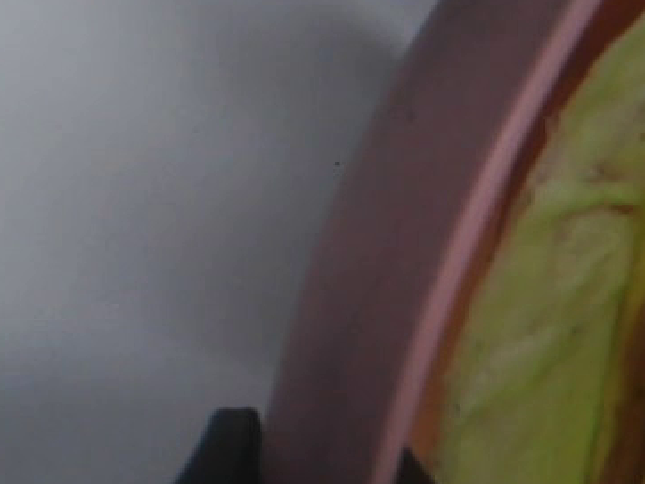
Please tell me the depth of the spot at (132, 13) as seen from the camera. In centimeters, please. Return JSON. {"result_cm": 23.3}
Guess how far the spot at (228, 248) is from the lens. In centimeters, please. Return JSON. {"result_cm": 26.8}
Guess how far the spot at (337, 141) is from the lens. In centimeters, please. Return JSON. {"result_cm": 28.7}
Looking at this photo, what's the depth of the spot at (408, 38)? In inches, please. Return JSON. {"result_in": 11.7}
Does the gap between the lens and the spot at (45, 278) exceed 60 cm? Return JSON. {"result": false}
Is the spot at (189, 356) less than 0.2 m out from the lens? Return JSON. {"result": false}
